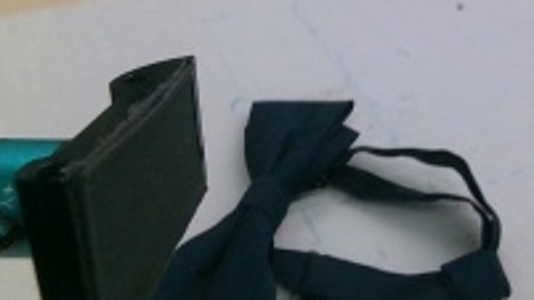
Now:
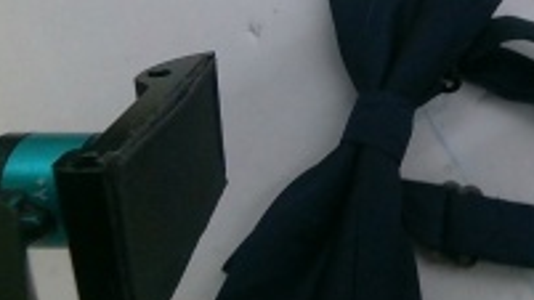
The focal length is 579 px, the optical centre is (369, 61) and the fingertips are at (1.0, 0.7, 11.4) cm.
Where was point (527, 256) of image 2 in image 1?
[362, 299]
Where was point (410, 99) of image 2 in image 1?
[288, 185]
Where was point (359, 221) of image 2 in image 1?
[237, 251]
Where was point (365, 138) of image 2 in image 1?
[251, 202]
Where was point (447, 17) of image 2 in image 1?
[319, 138]
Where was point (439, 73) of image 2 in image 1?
[311, 175]
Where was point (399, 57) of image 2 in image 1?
[284, 158]
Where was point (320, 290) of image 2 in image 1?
out of view
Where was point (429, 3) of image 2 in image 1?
[307, 129]
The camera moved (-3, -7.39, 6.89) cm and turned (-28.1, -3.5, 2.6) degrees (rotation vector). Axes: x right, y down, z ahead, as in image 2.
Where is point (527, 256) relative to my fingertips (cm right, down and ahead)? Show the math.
Same point in image 1: (362, 299)
Lens distortion: small
Corrected for the turn = (362, 299) rotated by (28.1, 3.5, -2.6) degrees = (401, 2)
Parallax in y = 2 − 256 = -254 px
Pixels from centre = 2 − 61 = -59 px
Depth = (focal length × move down − pixels from centre × move ahead) ÷ parallax = (579 × (-7.39) − (-59) × 6.89) ÷ (-254) = (-4278.81 − (-406.51)) ÷ (-254) = -3872.3 ÷ (-254) = 15.2 cm
Right of the camera = (x − centre x) × depth ÷ focal length = (527 − 369) × 15.2 ÷ 579 = 4.1 cm
Down from the camera = (y − centre y) × depth ÷ focal length = (256 − 61) × 15.2 ÷ 579 = 5.1 cm
Offset = (right, down, depth) − fingertips = (4.1, 5.1, 15.2) − (1.0, 0.7, 11.4) = (3.1, 4.4, 3.8) cm
If I closed now, would that point be between the fingertips? no
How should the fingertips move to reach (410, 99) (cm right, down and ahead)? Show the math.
Same point in image 1: (288, 185)
Lens distortion: small
Corrected for the turn = (288, 185) rotated by (28.1, 3.5, -2.6) degrees = (323, -102)
Parallax in y = -102 − 99 = -201 px
Pixels from centre = -102 − 61 = -163 px
Depth = (focal length × move down − pixels from centre × move ahead) ÷ parallax = (579 × (-7.39) − (-163) × 6.89) ÷ (-201) = (-4278.81 − (-1123.07)) ÷ (-201) = -3155.74 ÷ (-201) = 15.7 cm
Right of the camera = (x − centre x) × depth ÷ focal length = (410 − 369) × 15.7 ÷ 579 = 1.1 cm
Down from the camera = (y − centre y) × depth ÷ focal length = (99 − 61) × 15.7 ÷ 579 = 1.0 cm
Offset = (right, down, depth) − fingertips = (1.1, 1.0, 15.7) − (1.0, 0.7, 11.4) = (0.1, 0.3, 4.3) cm
If I closed now, would that point be between the fingertips? no
